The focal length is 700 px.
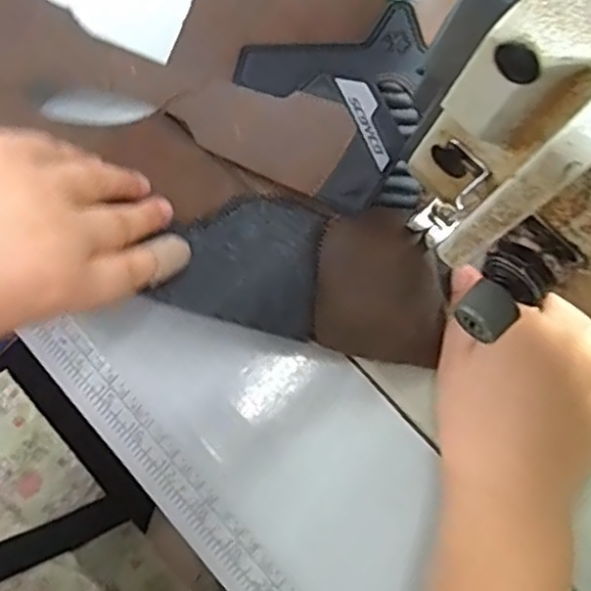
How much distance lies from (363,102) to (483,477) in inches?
7.58

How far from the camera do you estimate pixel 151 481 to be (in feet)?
1.275

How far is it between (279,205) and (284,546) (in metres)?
0.174

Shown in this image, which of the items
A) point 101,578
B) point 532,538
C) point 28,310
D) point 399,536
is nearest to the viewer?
point 28,310

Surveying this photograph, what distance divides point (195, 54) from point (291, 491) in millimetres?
244

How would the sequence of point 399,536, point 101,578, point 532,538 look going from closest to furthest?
1. point 532,538
2. point 399,536
3. point 101,578

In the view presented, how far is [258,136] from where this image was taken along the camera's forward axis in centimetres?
37.8

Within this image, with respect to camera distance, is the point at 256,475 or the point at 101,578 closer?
the point at 256,475

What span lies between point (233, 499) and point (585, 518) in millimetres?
184

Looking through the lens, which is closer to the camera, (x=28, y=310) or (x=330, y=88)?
(x=28, y=310)

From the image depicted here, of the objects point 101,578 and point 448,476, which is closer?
point 448,476

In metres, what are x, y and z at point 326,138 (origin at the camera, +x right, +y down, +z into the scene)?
(0.016, -0.087, 0.372)

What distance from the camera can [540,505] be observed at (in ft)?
1.091

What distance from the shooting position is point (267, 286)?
1.149ft

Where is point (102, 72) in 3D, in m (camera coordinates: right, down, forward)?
(-0.112, -0.129, 0.382)

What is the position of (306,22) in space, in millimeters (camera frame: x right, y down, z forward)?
(6, -149, 360)

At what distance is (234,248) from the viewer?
0.353 metres

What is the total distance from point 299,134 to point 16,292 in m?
0.185

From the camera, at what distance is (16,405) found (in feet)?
1.735

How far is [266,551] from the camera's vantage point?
37.4 cm

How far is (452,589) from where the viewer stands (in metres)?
0.335

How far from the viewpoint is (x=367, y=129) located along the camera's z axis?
1.204 feet

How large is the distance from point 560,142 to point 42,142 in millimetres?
202
